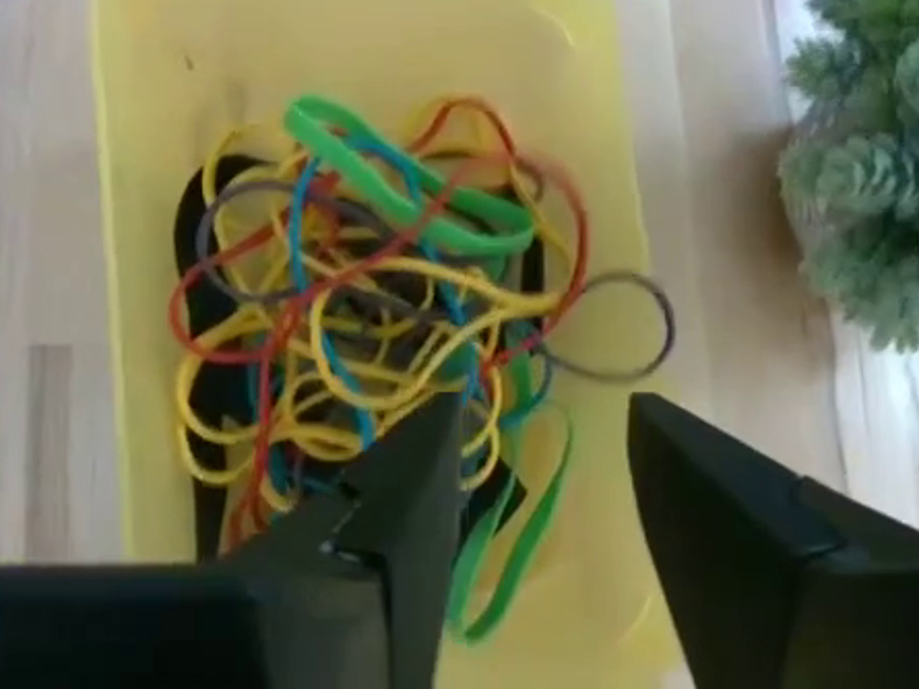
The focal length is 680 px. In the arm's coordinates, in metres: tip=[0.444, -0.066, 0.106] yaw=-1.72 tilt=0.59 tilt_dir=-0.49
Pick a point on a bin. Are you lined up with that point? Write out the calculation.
Bin: at (149, 71)
Where the gripper would land: (482, 432)
Offset right in the picture ≈ -0.086 m
Offset up in the picture ≈ 0.087 m
Picture right, in the arm's axes = (cos(yaw), sin(yaw)) = (cos(-1.72), sin(-1.72)) = (-0.149, -0.989)
Picture up, in the arm's axes = (-sin(yaw), cos(yaw)) = (0.989, -0.149)
Move = offset right × picture right + offset up × picture up = -0.086 × (-0.149, -0.989) + 0.087 × (0.989, -0.149) = (0.099, 0.072) m
Target = tip + move = (0.444, -0.066) + (0.099, 0.072) = (0.543, 0.006) m
Distance to move = √(0.099² + 0.072²) = 0.122 m
Lined up (within 0.02 m)? 0.122 ≥ 0.02, so no
